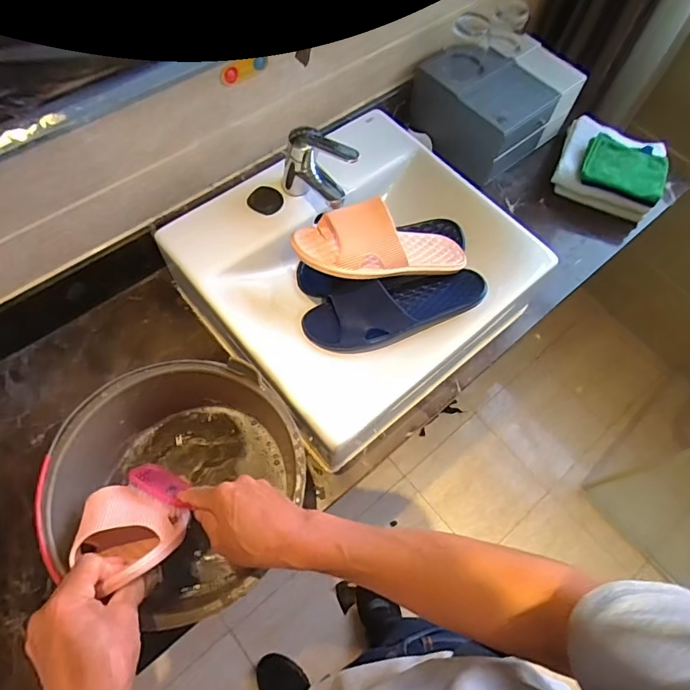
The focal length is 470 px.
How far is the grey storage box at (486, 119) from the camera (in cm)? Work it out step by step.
Edge pixels: (427, 58), (548, 141)
Physical span across the view ≈ 26.2 cm
Apparent span = √((548 - 427)² + (141 - 58)²) = 147 px
Depth = focal length · physical span / apparent span = 470 · 26.2 / 147 = 83.8 cm
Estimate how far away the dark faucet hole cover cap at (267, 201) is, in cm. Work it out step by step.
Edge pixels: (246, 201), (283, 201)
Physical span across the view ≈ 5.7 cm
Apparent span = 283 - 246 = 37 px
Depth = focal length · physical span / apparent span = 470 · 5.7 / 37 = 72.4 cm
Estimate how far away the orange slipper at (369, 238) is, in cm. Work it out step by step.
Edge pixels: (294, 251), (454, 241)
Physical span across the view ≈ 21.7 cm
Apparent span = √((454 - 294)² + (251 - 241)²) = 160 px
Depth = focal length · physical span / apparent span = 470 · 21.7 / 160 = 63.7 cm
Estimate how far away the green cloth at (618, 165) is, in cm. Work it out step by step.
Edge pixels: (584, 154), (667, 182)
Physical span across the view ≈ 14.8 cm
Apparent span = √((667 - 584)² + (182 - 154)²) = 88 px
Depth = focal length · physical span / apparent span = 470 · 14.8 / 88 = 79.0 cm
